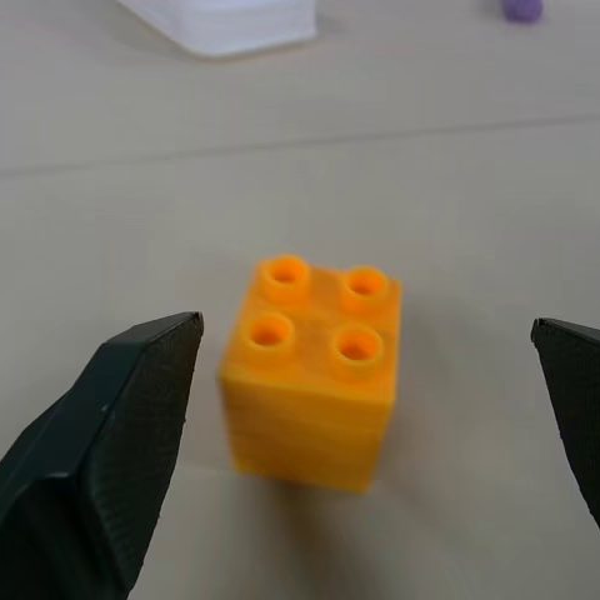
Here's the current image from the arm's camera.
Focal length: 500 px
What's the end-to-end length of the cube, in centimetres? 4.9
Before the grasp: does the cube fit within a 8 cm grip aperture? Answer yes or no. yes
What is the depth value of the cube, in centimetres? 9.5
